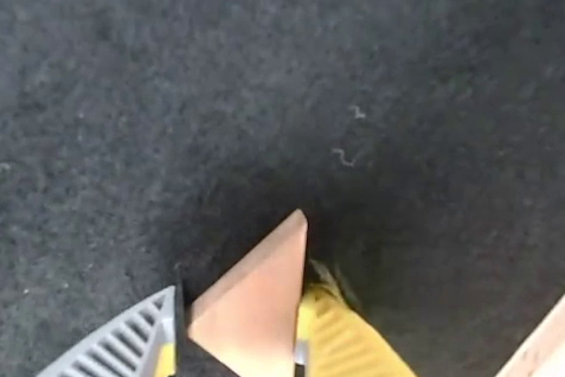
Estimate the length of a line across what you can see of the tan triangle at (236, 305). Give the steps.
Actual span ~ 2.1 cm
Endpoints: (194, 302), (297, 311)
Span in pixels = sqrt((297 - 194)**2 + (311 - 302)**2) = 103 px
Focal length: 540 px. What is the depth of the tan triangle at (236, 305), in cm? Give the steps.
Distance from the camera = focal length * actual span / span in pixels = 540 * 2.1 / 103 = 11.0 cm
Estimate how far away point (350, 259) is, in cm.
11.2
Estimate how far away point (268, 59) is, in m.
0.092
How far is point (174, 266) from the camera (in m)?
0.108
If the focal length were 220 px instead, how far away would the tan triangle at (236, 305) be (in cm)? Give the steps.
Distance from the camera = focal length * actual span / span in pixels = 220 * 2.1 / 103 = 4.5 cm
